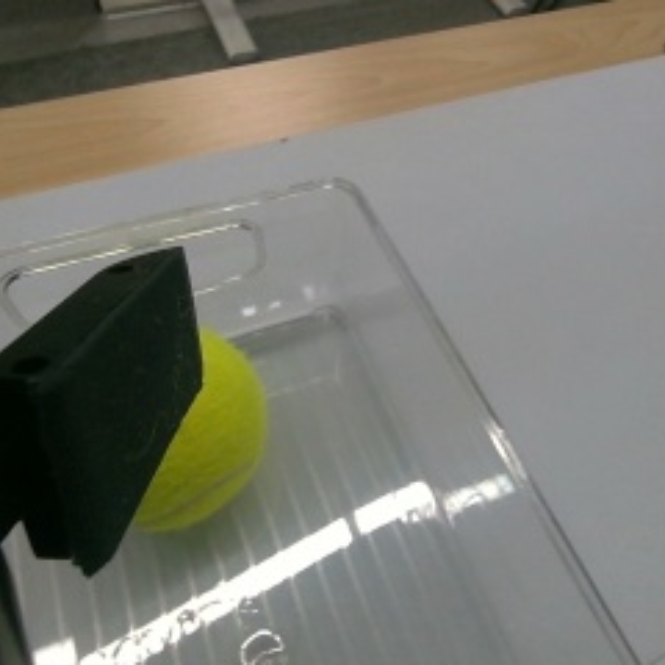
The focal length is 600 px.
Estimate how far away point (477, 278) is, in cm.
29.5
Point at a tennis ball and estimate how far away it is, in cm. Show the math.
Pixel: (217, 447)
Endpoints: (182, 528), (243, 358)
Apparent span = √((243 − 182)² + (528 − 358)²) = 181 px
True span ≈ 5.5 cm
Depth = focal length × true span / apparent span = 600 × 5.5 / 181 = 18.2 cm
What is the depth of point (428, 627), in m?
0.206
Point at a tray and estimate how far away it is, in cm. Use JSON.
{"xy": [383, 555], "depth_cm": 21.7}
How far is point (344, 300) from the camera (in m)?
0.277
